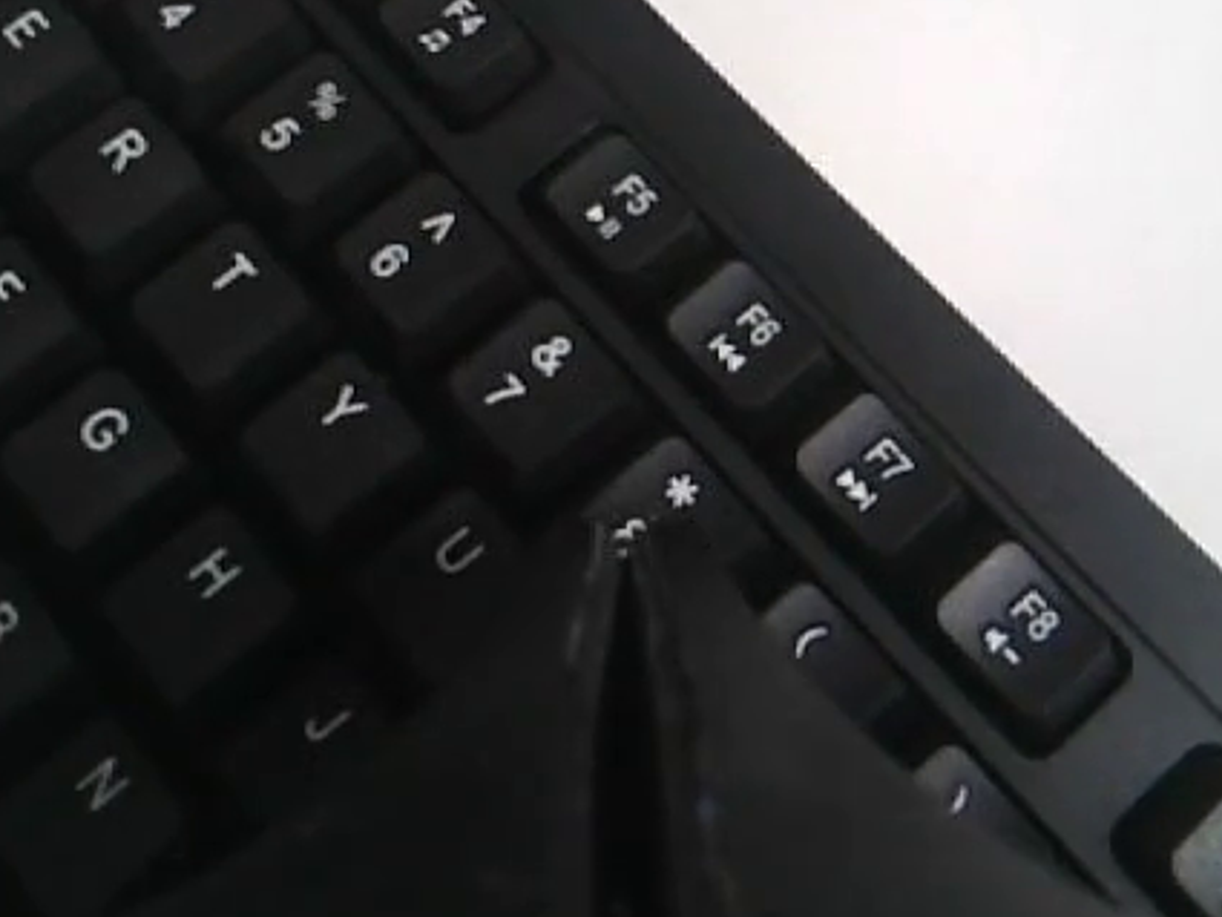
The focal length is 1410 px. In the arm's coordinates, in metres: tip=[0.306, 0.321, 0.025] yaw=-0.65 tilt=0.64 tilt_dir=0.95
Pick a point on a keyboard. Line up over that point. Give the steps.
Keyboard: at (33, 245)
Going straight down, the gripper lands at: (617, 699)
Offset right in the picture ≈ -0.062 m
Offset up in the picture ≈ 0.045 m
Picture right, in the arm's axes = (cos(yaw), sin(yaw)) = (cos(-0.65), sin(-0.65)) = (0.796, -0.605)
Picture up, in the arm's axes = (-sin(yaw), cos(yaw)) = (0.605, 0.796)
Move = offset right * picture right + offset up * picture up = -0.062 * (0.796, -0.605) + 0.045 * (0.605, 0.796) = (-0.022, 0.073) m
New position = tip + move = (0.306, 0.321) + (-0.022, 0.073) = (0.284, 0.394) m
Distance to move = sqrt((-0.022)^2 + 0.073^2) = 0.076 m
Already lined up (within 0.02 m)? 0.076 >= 0.02, so no
